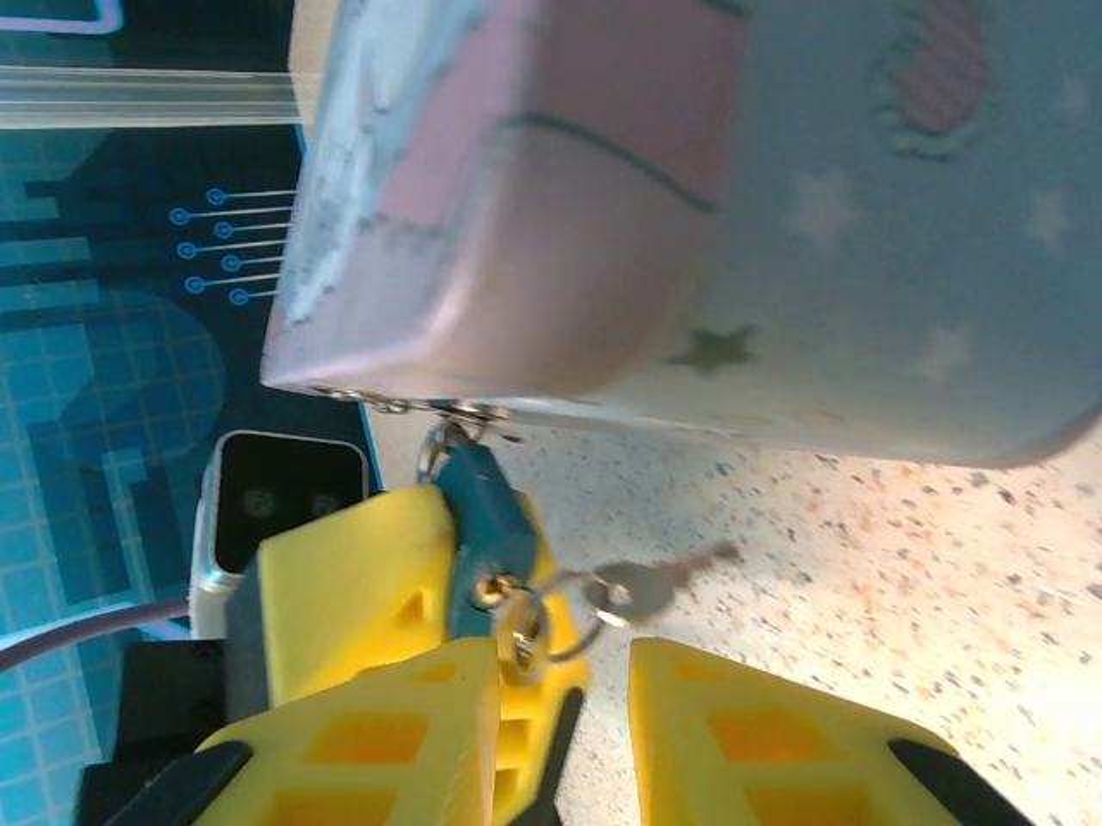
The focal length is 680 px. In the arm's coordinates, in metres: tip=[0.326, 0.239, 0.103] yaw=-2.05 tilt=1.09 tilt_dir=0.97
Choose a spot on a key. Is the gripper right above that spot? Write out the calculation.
Key: at (632, 603)
Spot straight below the gripper: (976, 515)
Error right in the picture ≈ -0.005 m
Error up in the picture ≈ 0.003 m
Picture right, in the arm's axes = (cos(yaw), sin(yaw)) = (cos(-2.05), sin(-2.05)) = (-0.461, -0.887)
Picture up, in the arm's axes = (-sin(yaw), cos(yaw)) = (0.887, -0.461)
Move = error right * picture right + error up * picture up = -0.005 * (-0.461, -0.887) + 0.003 * (0.887, -0.461) = (0.005, 0.003) m
New position = tip + move = (0.326, 0.239) + (0.005, 0.003) = (0.331, 0.242) m
Distance to move = sqrt(0.005^2 + 0.003^2) = 0.006 m
Lined up (within 0.02 m)? 0.006 < 0.02, so yes
